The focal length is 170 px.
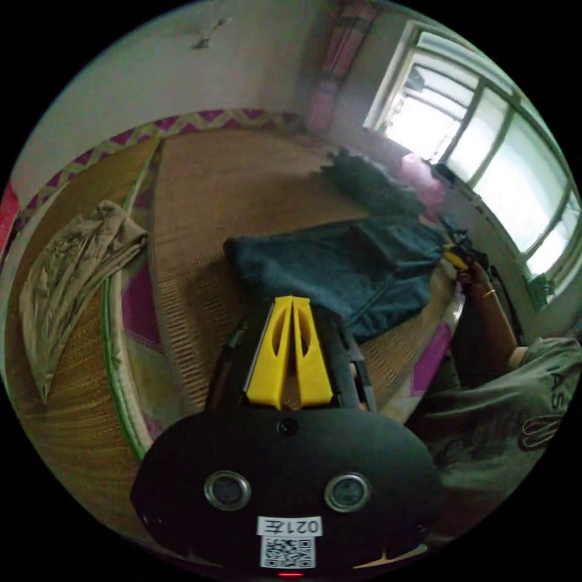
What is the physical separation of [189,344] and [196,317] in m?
0.048

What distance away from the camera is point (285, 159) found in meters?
0.724

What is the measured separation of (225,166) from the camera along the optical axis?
0.580 m

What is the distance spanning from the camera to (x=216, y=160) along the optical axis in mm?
607

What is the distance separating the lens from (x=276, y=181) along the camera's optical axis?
1.855 feet

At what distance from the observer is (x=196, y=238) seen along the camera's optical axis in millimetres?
354

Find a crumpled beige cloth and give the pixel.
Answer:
(66, 273)

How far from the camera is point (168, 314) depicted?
0.254 meters

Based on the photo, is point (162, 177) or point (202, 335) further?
point (162, 177)

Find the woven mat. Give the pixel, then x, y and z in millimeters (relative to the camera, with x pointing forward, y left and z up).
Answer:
[242,182], at (523, 189, 406)

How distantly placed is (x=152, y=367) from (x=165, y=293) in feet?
0.453

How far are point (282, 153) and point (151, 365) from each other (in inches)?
43.31

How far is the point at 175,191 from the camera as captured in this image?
0.435 meters

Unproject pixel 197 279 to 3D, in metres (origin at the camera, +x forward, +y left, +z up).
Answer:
(0.302, 0.189, 0.032)

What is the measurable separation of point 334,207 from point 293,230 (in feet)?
0.745

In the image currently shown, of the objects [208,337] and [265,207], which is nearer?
[208,337]

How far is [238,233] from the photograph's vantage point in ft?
1.274

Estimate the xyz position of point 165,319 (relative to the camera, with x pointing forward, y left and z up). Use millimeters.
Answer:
(248, 225, -41)

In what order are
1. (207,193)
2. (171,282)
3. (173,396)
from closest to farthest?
(173,396)
(171,282)
(207,193)

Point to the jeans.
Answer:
[339,267]
